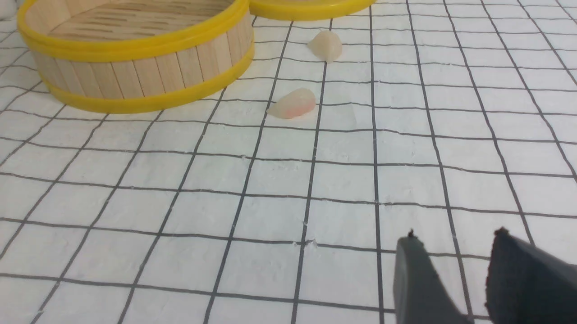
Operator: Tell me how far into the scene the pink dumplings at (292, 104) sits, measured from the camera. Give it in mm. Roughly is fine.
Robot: Roughly 375 mm from the viewpoint.
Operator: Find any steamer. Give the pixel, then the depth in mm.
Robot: (135, 76), 359 mm
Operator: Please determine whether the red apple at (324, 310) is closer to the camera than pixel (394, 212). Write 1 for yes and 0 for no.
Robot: This photo doesn't show any red apple.
